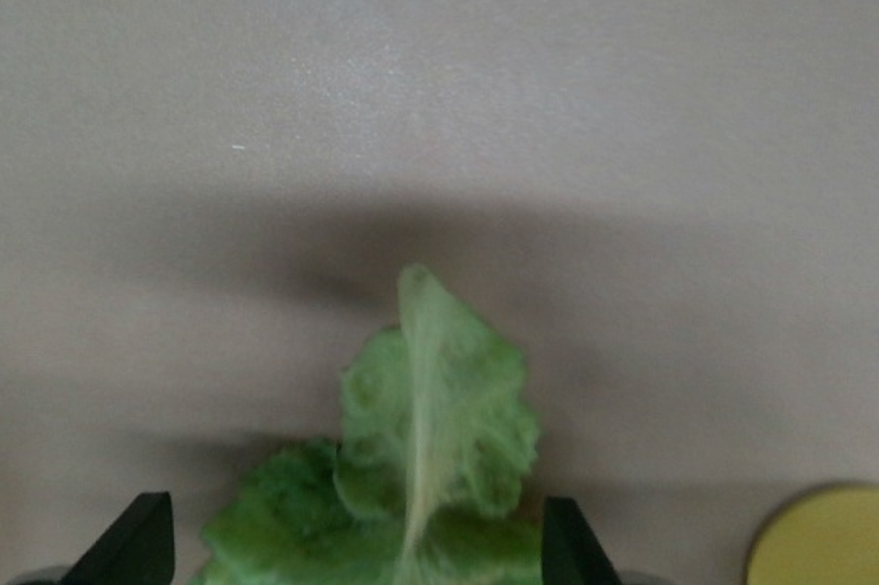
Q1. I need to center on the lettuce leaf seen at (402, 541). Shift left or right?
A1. right

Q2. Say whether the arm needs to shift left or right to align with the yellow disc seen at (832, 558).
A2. right

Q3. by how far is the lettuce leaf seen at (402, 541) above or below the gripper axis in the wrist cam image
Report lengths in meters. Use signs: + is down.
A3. 0.020

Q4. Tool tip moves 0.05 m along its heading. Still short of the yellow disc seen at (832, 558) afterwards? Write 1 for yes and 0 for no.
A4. 0

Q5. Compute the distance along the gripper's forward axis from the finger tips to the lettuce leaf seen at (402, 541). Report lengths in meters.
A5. 0.021

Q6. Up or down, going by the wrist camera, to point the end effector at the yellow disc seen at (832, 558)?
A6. down

